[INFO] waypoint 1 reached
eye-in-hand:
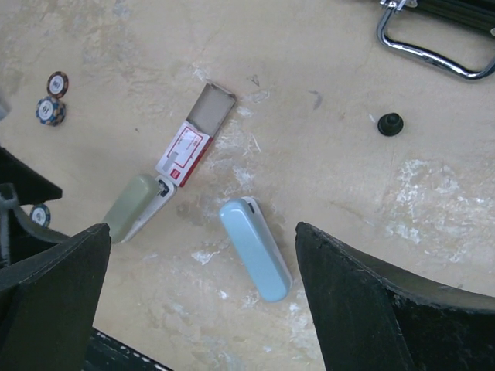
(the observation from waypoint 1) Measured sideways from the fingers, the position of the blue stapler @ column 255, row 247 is 0.050 m to the right.
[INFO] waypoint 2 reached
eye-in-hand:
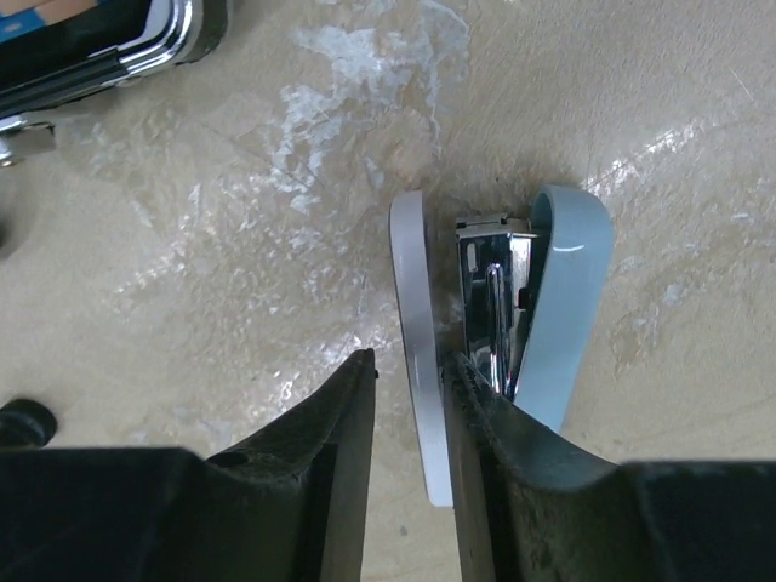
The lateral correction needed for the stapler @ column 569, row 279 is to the right.
